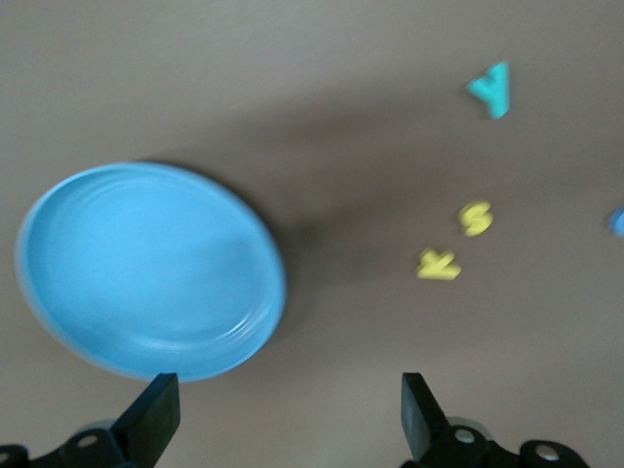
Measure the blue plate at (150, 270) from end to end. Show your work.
True size ≈ 19.9 cm
Opposite edges: (21, 227), (280, 314)
Size in pixels = √((280 − 21)² + (314 − 227)²) = 273 px
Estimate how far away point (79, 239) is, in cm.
29.3
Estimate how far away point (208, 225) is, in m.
0.294
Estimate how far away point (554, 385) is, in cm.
39.3
